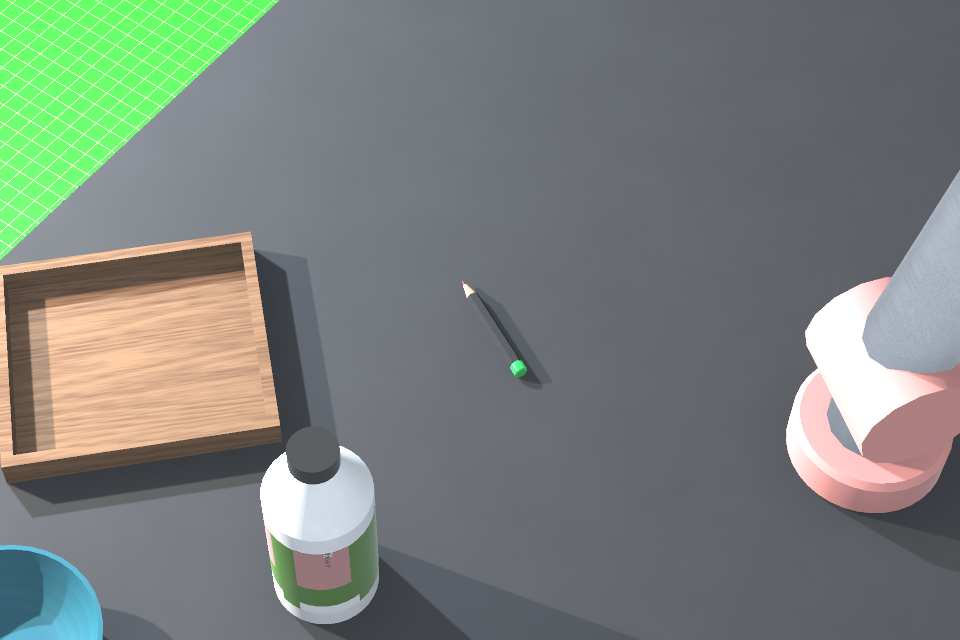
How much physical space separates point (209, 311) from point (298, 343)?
66mm

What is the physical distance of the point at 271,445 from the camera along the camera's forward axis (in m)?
1.21

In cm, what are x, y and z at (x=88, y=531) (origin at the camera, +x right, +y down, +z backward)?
(-24.7, 13.3, -117.6)

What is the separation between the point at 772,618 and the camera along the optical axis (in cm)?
114.9

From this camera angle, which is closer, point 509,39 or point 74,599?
point 74,599

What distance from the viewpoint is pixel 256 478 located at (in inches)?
47.23

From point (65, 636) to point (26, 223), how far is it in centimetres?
136.5

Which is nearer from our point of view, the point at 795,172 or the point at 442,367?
the point at 442,367

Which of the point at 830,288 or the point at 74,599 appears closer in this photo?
the point at 74,599

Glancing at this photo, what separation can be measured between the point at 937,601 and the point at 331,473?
15.63 inches

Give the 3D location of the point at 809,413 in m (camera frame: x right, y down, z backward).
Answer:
(0.211, 0.060, -1.194)

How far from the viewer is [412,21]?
1.43m

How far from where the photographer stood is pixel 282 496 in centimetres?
105.2

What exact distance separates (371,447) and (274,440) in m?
0.06

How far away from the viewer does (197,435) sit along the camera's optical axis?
1194 mm

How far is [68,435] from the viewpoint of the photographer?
3.977 ft

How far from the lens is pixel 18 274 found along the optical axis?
4.155 feet
